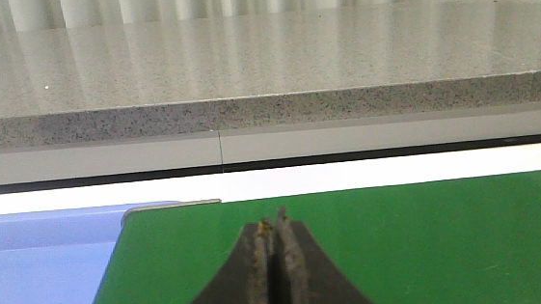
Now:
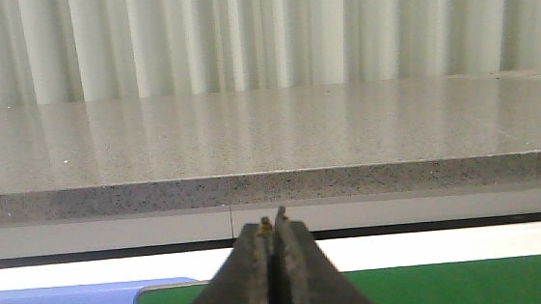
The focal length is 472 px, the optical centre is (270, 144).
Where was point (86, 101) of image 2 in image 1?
[67, 28]
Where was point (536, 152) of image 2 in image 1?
[532, 72]
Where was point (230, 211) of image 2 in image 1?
[219, 137]
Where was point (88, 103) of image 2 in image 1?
[69, 30]
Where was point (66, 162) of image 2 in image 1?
[47, 88]
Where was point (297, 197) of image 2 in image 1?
[287, 121]
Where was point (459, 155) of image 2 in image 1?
[453, 77]
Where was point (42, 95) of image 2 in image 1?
[20, 21]
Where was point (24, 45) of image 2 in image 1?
out of view
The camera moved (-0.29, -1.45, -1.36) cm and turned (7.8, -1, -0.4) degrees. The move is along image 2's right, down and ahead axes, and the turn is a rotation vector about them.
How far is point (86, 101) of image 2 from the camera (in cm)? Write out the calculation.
In image 1: (67, 28)
Lens distortion: small
Without the rotation = (67, 28) rotated by (-7.8, 1, 0.4) degrees = (82, 94)
Disparity in y = 94 - 101 = -7 px, too small to triangulate
Estimated depth: about 106.2 cm
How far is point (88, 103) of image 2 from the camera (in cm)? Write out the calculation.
In image 1: (69, 30)
Lens distortion: small
Without the rotation = (69, 30) rotated by (-7.8, 1, 0.4) degrees = (84, 95)
Disparity in y = 95 - 103 = -8 px, too small to triangulate
Estimated depth: about 105.6 cm
